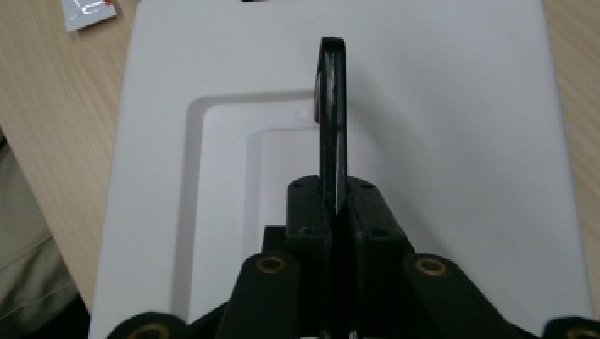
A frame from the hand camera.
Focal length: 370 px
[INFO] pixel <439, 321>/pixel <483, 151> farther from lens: pixel <483, 151>
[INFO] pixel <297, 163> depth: 142 mm
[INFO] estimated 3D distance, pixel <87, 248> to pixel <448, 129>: 207 mm
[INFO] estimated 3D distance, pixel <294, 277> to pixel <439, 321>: 25 mm
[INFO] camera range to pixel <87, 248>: 215 mm
